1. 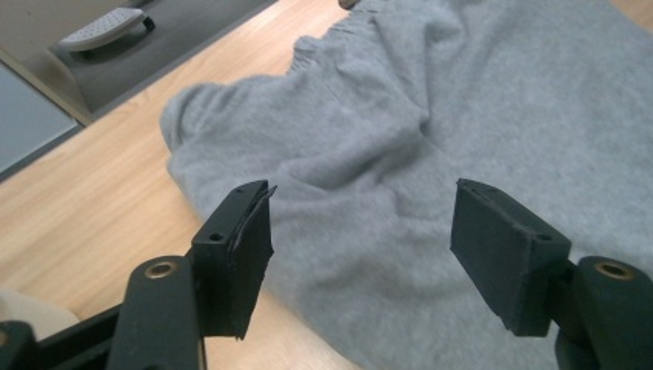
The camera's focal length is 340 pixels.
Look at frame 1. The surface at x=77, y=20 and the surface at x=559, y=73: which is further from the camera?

It would be the surface at x=77, y=20.

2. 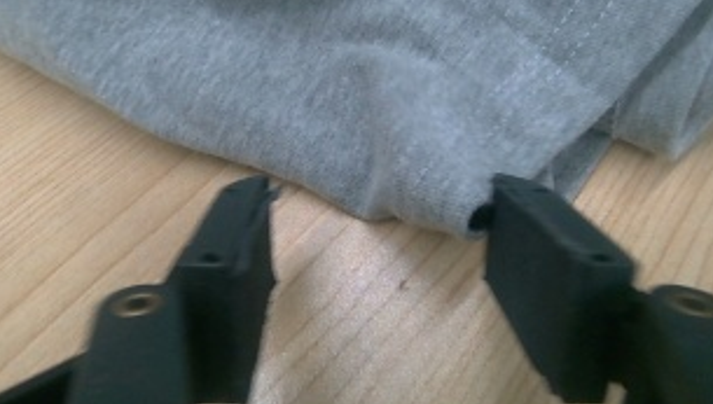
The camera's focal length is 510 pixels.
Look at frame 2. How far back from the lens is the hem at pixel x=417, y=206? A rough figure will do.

It's about 9 centimeters away.

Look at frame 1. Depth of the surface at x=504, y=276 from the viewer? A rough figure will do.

Estimated at 8 centimeters.

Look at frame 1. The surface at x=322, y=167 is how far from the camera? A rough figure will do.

Somewhere near 21 centimeters.

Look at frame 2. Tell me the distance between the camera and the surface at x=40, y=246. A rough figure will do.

The surface at x=40, y=246 sits about 13 centimeters away.

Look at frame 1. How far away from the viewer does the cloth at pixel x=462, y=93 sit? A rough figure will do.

Its depth is about 23 centimeters.

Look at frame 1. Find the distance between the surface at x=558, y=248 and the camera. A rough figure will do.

7 centimeters, roughly.

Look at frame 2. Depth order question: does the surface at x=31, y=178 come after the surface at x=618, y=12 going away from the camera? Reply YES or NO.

YES.

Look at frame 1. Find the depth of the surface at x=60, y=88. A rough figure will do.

Approximately 127 centimeters.

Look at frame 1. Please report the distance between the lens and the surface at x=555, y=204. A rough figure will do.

That's 20 centimeters.

